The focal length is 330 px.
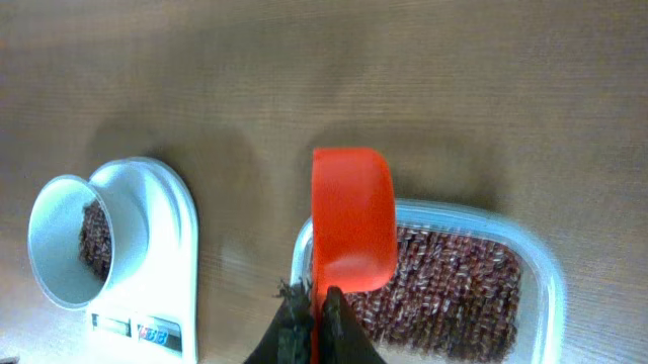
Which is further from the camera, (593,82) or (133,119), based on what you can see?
(133,119)

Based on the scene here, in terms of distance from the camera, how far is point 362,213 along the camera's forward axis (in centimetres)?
10.7

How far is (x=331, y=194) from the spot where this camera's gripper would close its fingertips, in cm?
3.4

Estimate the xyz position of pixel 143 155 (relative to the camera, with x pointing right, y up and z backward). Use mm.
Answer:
(-207, 31, -381)

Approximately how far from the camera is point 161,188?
1.058ft

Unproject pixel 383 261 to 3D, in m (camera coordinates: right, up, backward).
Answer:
(0.020, -0.026, -0.107)

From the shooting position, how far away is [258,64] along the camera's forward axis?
1.070 ft

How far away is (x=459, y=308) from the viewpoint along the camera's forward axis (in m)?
0.231

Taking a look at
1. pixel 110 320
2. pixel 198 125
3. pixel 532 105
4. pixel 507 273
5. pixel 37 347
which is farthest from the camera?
pixel 37 347

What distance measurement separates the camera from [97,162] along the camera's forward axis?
0.409 m

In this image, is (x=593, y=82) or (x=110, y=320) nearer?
(x=593, y=82)

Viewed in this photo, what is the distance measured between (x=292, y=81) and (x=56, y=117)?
35.3cm

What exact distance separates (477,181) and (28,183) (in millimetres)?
574

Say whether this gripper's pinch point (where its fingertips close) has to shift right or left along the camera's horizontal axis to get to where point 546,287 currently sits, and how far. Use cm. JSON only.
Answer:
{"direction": "right", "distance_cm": 12.3}

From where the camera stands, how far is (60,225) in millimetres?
338

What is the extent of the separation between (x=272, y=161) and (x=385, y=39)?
149 mm

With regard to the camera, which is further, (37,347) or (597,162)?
(37,347)

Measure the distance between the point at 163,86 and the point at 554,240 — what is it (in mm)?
402

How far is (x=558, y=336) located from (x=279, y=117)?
0.263 meters

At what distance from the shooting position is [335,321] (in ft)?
0.230

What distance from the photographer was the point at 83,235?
348 millimetres

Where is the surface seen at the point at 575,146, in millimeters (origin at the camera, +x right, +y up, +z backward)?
(182, 25, -232)

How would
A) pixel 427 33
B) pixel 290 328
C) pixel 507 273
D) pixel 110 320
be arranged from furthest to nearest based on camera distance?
pixel 110 320
pixel 427 33
pixel 507 273
pixel 290 328

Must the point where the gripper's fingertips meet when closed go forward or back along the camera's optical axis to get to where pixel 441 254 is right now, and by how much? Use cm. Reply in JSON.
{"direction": "forward", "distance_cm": 13.6}

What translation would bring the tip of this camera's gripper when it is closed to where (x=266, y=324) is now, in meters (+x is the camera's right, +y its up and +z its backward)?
(-0.053, -0.106, -0.228)

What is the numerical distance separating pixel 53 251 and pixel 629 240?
497mm

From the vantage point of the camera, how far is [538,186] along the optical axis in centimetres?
24.0
